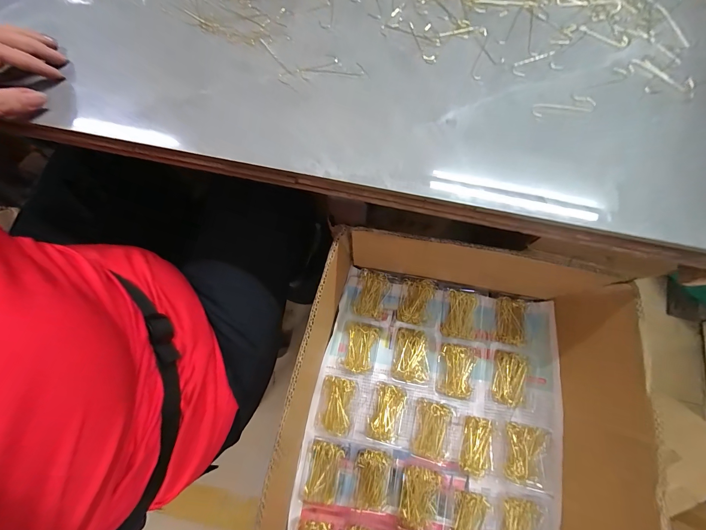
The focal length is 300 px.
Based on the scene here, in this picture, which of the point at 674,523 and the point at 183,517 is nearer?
the point at 674,523

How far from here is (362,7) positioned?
1.057ft

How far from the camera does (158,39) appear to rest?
1.089 feet

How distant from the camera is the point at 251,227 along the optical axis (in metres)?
0.838

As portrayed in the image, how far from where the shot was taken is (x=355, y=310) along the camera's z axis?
47.1cm

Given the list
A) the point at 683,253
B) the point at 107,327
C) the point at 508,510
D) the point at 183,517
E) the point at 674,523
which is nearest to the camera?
the point at 107,327

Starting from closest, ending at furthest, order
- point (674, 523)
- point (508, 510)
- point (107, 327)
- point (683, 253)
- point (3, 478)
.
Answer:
point (3, 478) → point (107, 327) → point (683, 253) → point (508, 510) → point (674, 523)

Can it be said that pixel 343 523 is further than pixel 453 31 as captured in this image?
Yes

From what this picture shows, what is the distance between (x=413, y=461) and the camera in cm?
40.7

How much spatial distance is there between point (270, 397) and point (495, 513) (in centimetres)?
72.0

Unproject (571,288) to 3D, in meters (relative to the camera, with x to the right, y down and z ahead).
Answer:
(0.279, 0.030, 0.383)

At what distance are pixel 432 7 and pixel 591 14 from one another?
0.166 m

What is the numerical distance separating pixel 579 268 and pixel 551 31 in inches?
9.83

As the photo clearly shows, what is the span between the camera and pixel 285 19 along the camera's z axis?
12.51 inches

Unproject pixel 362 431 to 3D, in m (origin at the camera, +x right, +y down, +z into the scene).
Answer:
(0.014, 0.236, 0.425)

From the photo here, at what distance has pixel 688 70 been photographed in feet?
0.983

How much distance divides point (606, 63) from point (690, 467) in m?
0.949

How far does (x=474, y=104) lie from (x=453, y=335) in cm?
31.1

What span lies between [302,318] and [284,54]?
32.00 inches

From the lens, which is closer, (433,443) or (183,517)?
(433,443)

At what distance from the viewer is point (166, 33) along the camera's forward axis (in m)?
0.330

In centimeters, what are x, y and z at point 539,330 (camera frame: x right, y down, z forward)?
(28.5, 10.0, 45.9)

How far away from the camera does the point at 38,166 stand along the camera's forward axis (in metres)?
0.667
